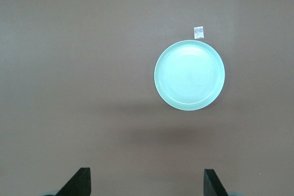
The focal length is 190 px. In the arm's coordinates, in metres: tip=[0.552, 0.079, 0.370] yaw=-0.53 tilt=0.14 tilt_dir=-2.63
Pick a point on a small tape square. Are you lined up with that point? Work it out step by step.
Small tape square: pixel (198, 32)
Where the gripper would land: (166, 94)
Gap right in the image ≈ 0.084 m
Gap up in the image ≈ 0.162 m
Image right, in the arm's axes = (cos(yaw), sin(yaw)) = (cos(-0.53), sin(-0.53)) = (0.863, -0.506)
Image up, in the arm's axes = (-sin(yaw), cos(yaw)) = (0.506, 0.863)
Move = gap right × image right + gap up × image up = 0.084 × (0.863, -0.506) + 0.162 × (0.506, 0.863) = (0.154, 0.097) m
New position = tip + move = (0.552, 0.079) + (0.154, 0.097) = (0.706, 0.176) m
Length of the move = √(0.154² + 0.097²) = 0.182 m
Lined up (within 0.02 m)? 0.182 ≥ 0.02, so no
